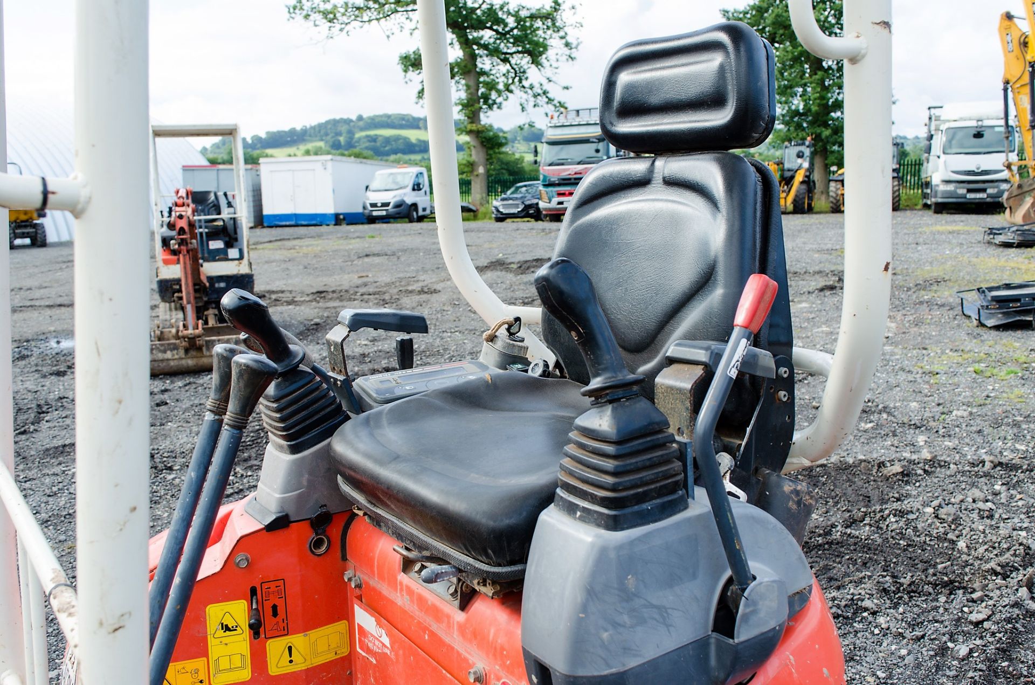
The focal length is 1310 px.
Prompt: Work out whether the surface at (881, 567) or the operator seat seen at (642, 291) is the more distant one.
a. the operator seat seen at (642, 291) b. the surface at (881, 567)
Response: b

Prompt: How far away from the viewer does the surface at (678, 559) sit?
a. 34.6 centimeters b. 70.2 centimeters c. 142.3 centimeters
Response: c

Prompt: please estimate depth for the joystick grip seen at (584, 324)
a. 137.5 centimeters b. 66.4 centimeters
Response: a

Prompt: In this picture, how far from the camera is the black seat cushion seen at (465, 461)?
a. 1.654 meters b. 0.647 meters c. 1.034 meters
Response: a

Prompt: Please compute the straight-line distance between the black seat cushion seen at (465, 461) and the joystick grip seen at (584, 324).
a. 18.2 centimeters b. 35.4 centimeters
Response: b

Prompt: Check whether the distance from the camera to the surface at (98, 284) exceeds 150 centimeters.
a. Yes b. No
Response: b

